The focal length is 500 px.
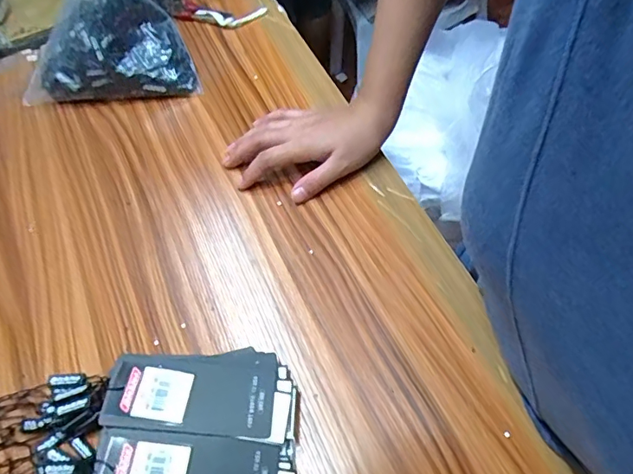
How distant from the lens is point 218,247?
44.5 centimetres

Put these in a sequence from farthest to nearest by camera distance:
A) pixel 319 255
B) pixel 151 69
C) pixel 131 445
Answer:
pixel 151 69, pixel 319 255, pixel 131 445

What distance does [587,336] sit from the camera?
0.707ft

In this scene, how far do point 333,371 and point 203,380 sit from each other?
9.5 centimetres

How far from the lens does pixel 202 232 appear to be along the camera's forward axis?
1.486ft

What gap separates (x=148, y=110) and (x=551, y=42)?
1.505ft

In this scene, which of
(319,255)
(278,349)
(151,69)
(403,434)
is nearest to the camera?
(403,434)

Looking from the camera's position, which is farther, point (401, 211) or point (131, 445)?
point (401, 211)

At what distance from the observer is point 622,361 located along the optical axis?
0.654 ft

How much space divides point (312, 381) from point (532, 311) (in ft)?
0.60

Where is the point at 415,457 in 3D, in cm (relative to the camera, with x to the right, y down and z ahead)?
(6.8, 15.2, 33.7)

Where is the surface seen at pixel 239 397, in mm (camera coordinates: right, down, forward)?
(-53, 111, 343)

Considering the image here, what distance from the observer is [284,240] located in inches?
17.47

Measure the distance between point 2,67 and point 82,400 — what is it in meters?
0.45

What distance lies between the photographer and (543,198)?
223mm

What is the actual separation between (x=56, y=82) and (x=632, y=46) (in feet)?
1.80

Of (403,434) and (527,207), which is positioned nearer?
(527,207)

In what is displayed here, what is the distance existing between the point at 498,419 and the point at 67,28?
1.794ft

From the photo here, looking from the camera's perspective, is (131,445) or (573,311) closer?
(573,311)

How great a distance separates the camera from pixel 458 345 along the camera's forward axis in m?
0.37

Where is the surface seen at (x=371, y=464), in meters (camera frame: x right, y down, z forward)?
(0.038, 0.157, 0.337)

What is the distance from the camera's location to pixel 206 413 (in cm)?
33.1

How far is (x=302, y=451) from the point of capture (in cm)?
34.3
